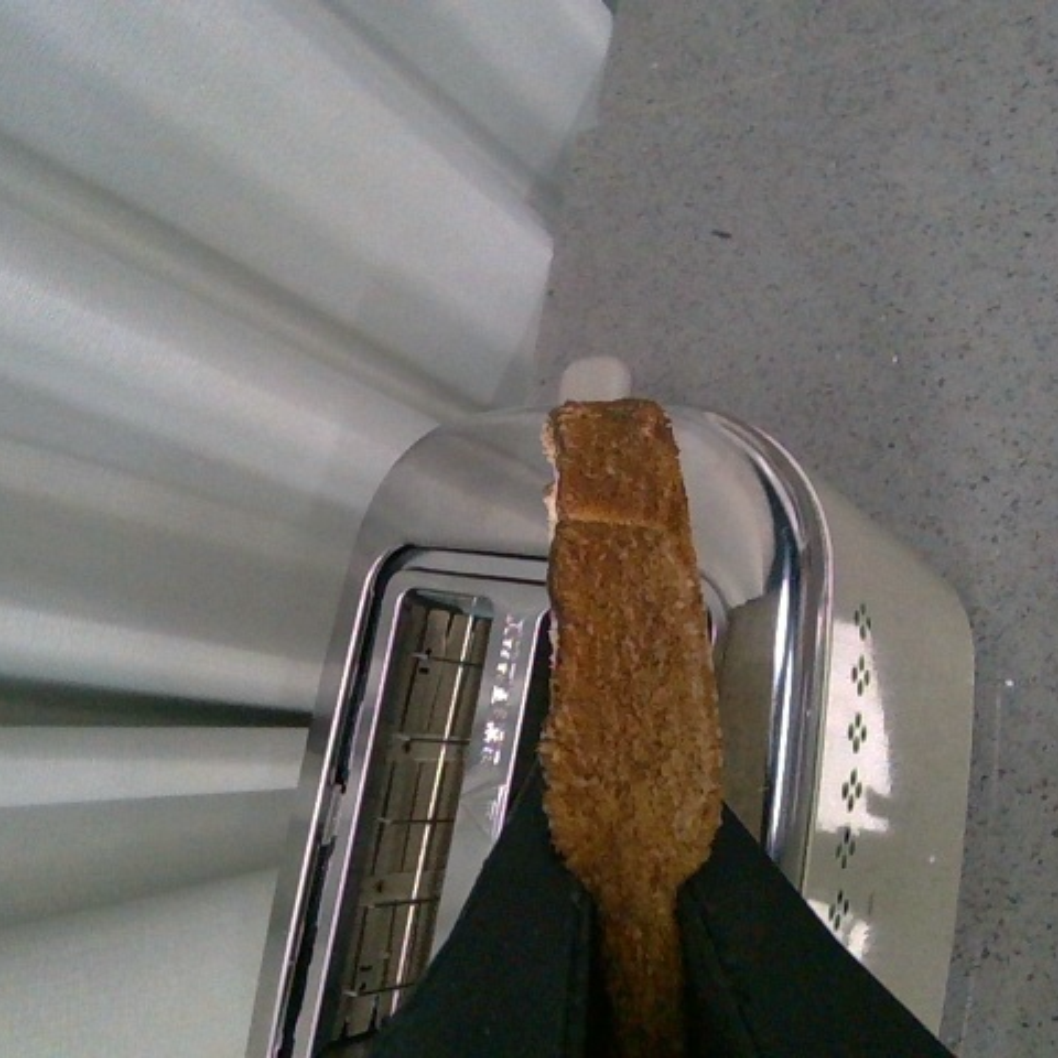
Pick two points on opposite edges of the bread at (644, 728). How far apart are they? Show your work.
Real size ≈ 1.6 cm
Endpoints: (545, 728), (717, 728)
Size in the image = 717 − 545 = 172 px
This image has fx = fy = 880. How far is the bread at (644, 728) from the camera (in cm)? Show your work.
Distance = focal length × real size / size in the image = 880 × 1.6 / 172 = 8.2 cm
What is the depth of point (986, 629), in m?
0.328
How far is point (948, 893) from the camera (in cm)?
28.3
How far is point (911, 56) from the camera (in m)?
0.402
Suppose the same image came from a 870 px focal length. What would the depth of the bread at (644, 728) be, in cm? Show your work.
Distance = focal length × real size / size in the image = 870 × 1.6 / 172 = 8.1 cm
